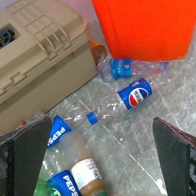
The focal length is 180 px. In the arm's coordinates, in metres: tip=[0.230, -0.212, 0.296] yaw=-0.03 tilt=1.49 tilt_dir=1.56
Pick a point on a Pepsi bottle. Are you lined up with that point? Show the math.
Pepsi bottle: pixel (115, 102)
Where the gripper would land, going straight down: (130, 179)
Offset right in the picture ≈ -0.021 m
Offset up in the picture ≈ 0.163 m
Picture right, in the arm's axes = (cos(yaw), sin(yaw)) = (cos(-0.03), sin(-0.03)) = (1.000, -0.030)
Picture up, in the arm's axes = (-sin(yaw), cos(yaw)) = (0.030, 1.000)
Move = offset right * picture right + offset up * picture up = -0.021 * (1.000, -0.030) + 0.163 * (0.030, 1.000) = (-0.016, 0.164) m
Target = tip + move = (0.230, -0.212) + (-0.016, 0.164) = (0.214, -0.048) m
Length of the move = sqrt((-0.016)^2 + 0.164^2) = 0.165 m
Lined up (within 0.02 m)? 0.165 >= 0.02, so no
